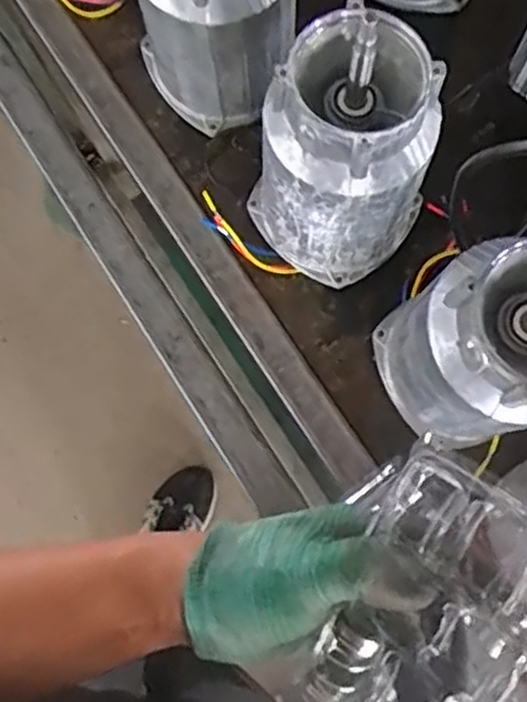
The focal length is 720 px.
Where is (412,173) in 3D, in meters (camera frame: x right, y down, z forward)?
(0.100, -0.118, 0.470)

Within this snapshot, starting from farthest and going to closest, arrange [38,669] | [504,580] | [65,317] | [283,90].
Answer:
[65,317]
[283,90]
[38,669]
[504,580]

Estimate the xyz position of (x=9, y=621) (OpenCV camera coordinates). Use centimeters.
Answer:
(-12.0, 12.7, 35.7)

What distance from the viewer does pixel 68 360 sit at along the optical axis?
62.41 inches

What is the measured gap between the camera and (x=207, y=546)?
1.171 ft

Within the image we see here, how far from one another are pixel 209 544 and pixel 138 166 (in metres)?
0.41

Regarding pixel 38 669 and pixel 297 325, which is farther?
pixel 297 325

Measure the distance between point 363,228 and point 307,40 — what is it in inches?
5.69

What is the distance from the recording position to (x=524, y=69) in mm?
592

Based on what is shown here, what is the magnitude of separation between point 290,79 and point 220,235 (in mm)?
212

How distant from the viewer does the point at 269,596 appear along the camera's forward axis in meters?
0.33

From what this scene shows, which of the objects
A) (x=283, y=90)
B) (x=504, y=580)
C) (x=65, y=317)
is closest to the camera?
(x=504, y=580)

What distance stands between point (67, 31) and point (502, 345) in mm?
542

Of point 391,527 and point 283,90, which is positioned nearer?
point 391,527

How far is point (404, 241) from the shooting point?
24.69 inches

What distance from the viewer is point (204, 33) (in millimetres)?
502

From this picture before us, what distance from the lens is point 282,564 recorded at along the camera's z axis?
331 mm

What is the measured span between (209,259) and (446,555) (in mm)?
375

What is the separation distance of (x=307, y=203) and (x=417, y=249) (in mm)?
176

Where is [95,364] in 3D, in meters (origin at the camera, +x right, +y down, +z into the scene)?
(-0.365, 0.027, 1.588)

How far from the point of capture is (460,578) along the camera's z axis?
339mm

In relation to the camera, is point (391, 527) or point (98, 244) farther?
point (98, 244)

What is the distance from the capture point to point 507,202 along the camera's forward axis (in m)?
0.63
